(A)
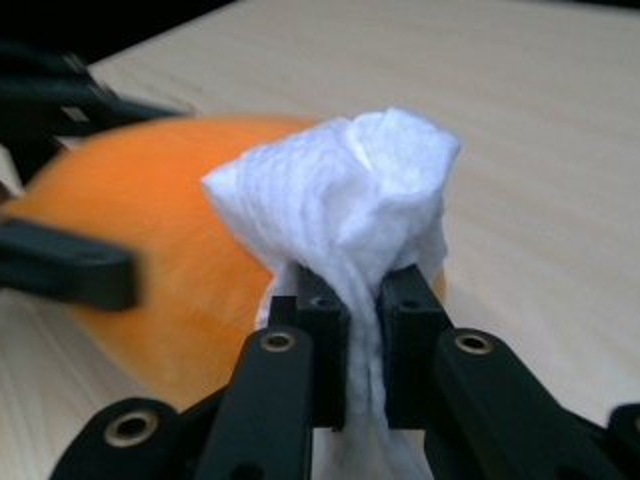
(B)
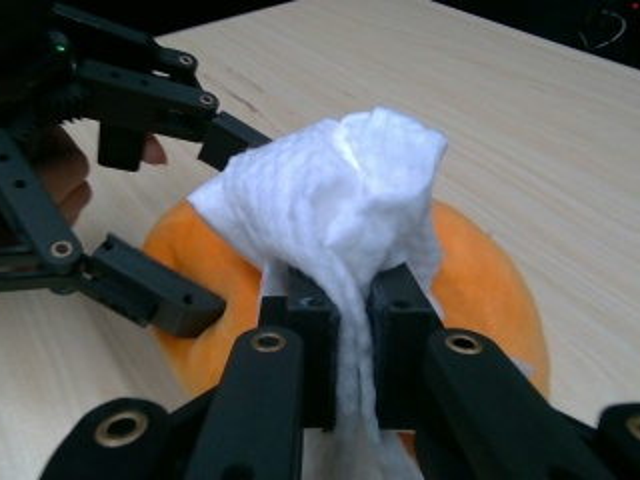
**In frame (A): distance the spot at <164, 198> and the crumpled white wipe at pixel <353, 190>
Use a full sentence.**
Measured point to point, the spot at <164, 198> and the crumpled white wipe at pixel <353, 190> are 5.1 cm apart.

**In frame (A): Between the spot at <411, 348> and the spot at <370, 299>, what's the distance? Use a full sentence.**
Between the spot at <411, 348> and the spot at <370, 299>, the distance is 1.4 cm.

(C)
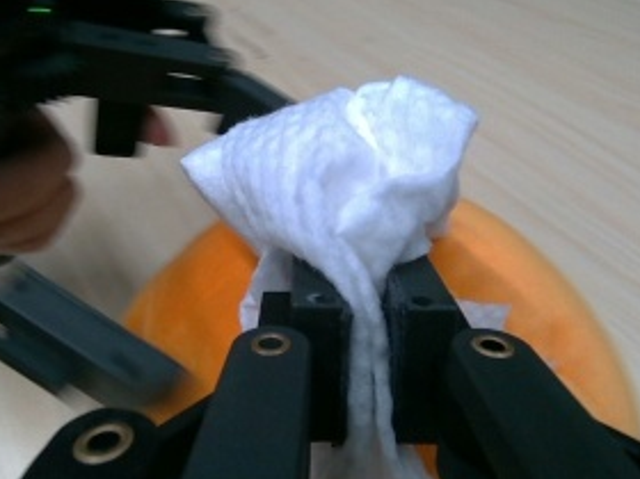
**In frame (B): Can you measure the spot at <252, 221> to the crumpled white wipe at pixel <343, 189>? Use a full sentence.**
The crumpled white wipe at pixel <343, 189> lies at a distance from the spot at <252, 221> of about 2.1 cm.

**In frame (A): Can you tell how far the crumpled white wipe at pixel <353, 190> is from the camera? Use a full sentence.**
Relative to the camera, the crumpled white wipe at pixel <353, 190> sits at a depth of 8.9 cm.

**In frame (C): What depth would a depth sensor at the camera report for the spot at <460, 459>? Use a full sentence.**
The distance from the camera to the spot at <460, 459> is 6.8 cm.

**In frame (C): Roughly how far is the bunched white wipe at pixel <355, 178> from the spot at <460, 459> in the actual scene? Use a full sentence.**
The bunched white wipe at pixel <355, 178> and the spot at <460, 459> are 4.6 cm apart.

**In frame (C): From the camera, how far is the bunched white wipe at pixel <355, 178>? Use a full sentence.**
From the look of it, the bunched white wipe at pixel <355, 178> is 8.6 cm from the camera.

